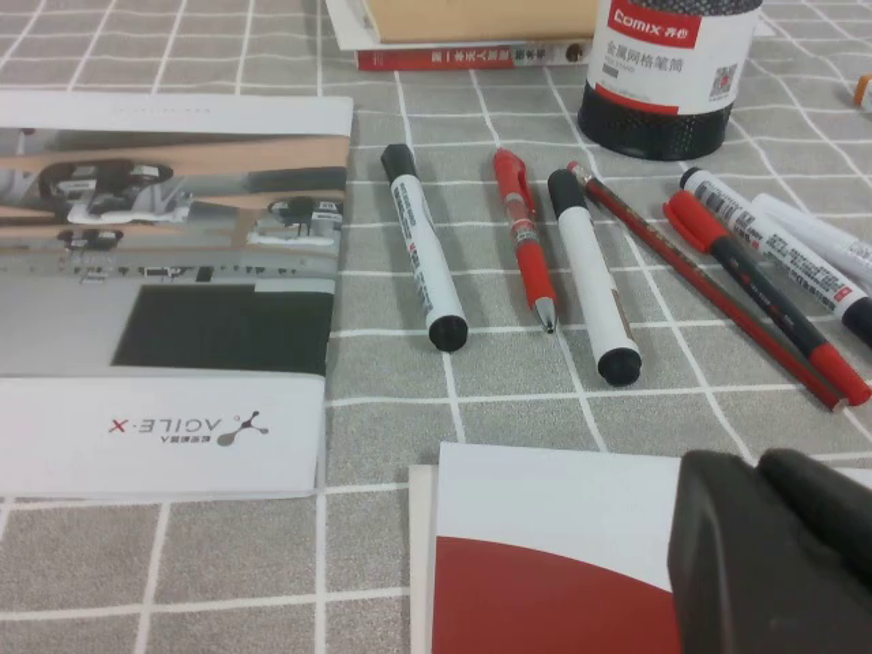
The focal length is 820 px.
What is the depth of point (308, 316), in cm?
32.5
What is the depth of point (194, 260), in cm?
35.1
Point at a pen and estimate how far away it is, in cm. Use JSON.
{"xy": [424, 245], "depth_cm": 36.0}
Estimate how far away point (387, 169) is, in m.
0.415
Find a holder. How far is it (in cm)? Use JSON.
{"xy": [668, 70], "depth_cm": 41.4}
